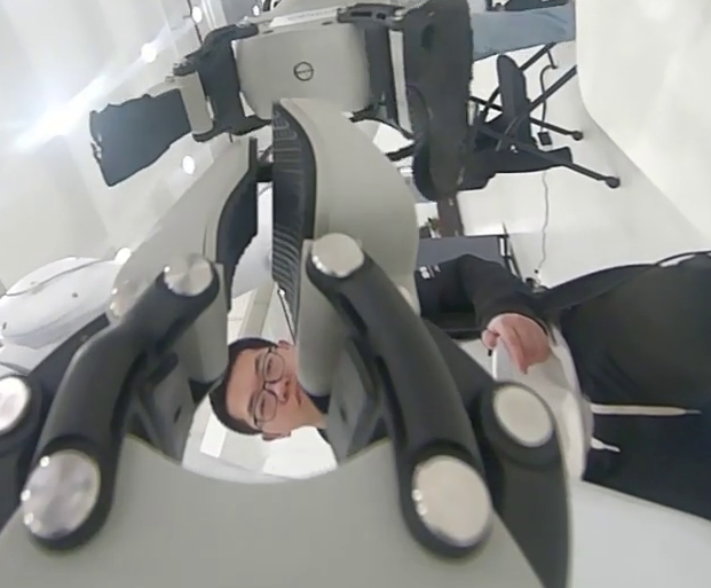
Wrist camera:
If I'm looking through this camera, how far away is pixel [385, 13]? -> 196 mm.
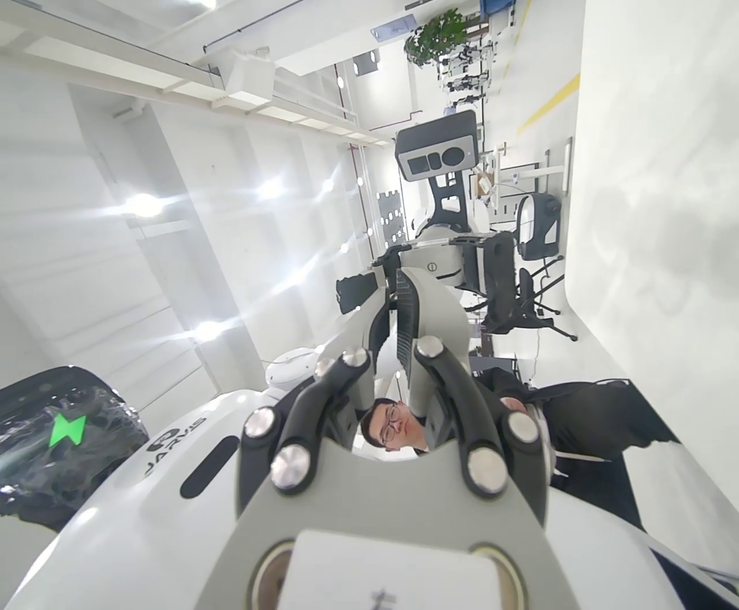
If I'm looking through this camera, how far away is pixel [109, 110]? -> 3079 mm.
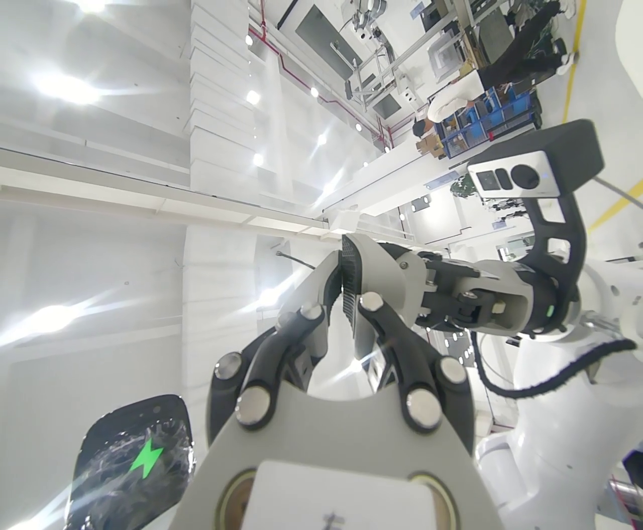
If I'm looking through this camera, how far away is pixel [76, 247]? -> 2354 mm.
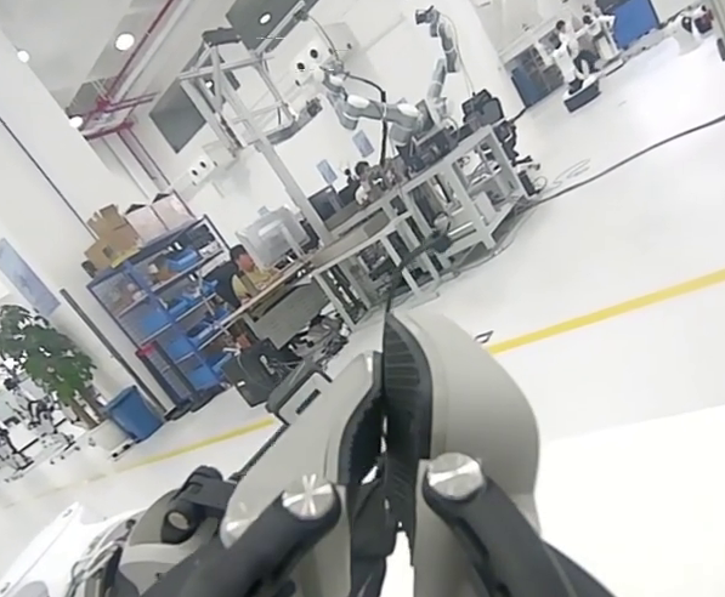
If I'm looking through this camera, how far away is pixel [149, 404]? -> 5012 mm.
